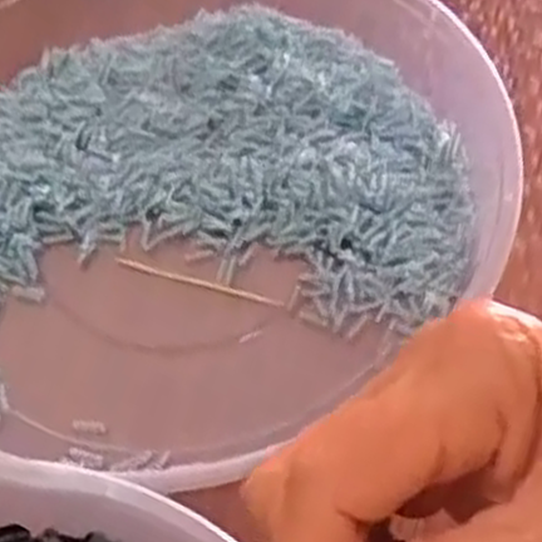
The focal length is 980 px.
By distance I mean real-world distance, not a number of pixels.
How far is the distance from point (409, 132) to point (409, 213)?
0.041 metres

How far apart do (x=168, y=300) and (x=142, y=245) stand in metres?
0.025

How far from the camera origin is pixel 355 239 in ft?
1.153

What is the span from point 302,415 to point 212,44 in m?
0.173

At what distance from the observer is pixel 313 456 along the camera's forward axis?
0.190 metres

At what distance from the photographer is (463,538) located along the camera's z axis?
184 millimetres

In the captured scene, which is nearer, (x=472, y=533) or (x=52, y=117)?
(x=472, y=533)

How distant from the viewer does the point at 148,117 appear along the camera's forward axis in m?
0.396

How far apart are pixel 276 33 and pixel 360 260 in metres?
0.116

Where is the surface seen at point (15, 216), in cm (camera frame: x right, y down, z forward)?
(-9.3, -1.9, 37.1)

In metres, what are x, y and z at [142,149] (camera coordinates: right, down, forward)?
(-0.049, -0.046, 0.384)

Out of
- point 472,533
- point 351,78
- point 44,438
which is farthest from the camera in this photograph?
point 351,78

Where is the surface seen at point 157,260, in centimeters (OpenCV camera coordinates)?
(-4.1, -0.4, 36.1)

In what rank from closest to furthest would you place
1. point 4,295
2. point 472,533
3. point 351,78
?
point 472,533 → point 4,295 → point 351,78

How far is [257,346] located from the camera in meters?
0.336

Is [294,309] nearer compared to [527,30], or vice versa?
[294,309]

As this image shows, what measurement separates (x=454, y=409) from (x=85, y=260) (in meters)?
0.209

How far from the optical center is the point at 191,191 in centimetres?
37.0

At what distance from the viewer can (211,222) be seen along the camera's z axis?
36.5cm

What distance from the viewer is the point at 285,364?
33.2 cm

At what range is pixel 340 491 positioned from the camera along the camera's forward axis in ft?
0.610

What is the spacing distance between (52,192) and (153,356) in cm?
7.9
